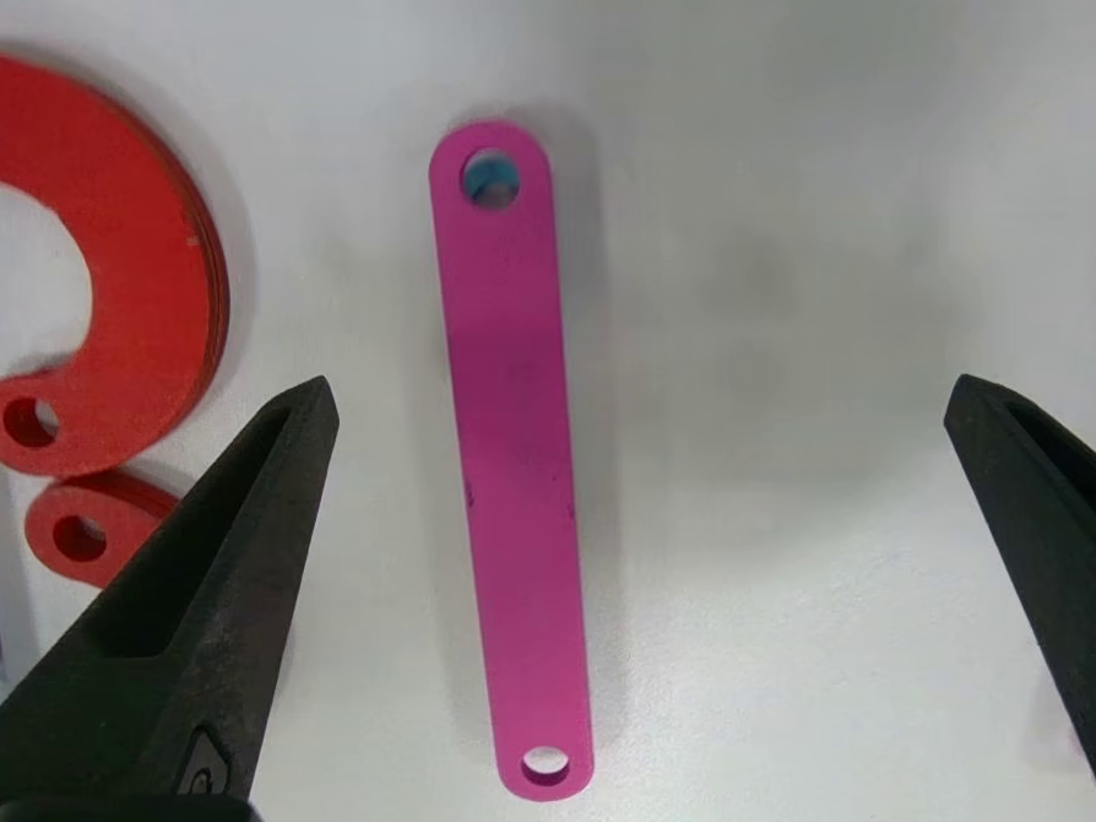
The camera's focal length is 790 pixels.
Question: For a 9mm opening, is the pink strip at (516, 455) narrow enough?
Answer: No

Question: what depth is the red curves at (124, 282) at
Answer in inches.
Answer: About 5in

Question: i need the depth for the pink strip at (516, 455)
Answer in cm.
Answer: About 14cm

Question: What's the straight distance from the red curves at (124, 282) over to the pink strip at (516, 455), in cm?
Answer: About 7cm

